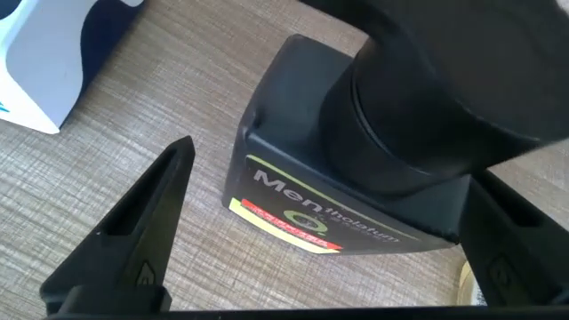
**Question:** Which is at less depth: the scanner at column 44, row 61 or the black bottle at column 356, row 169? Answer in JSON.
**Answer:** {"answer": "black bottle"}

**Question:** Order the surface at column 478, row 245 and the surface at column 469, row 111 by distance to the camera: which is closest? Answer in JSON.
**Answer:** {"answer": "surface at column 469, row 111"}

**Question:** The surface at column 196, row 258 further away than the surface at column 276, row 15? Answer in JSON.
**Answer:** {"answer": false}

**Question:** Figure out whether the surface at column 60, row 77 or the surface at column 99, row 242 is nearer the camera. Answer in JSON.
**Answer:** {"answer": "surface at column 99, row 242"}

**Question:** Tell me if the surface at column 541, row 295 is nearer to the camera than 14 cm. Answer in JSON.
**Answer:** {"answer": true}

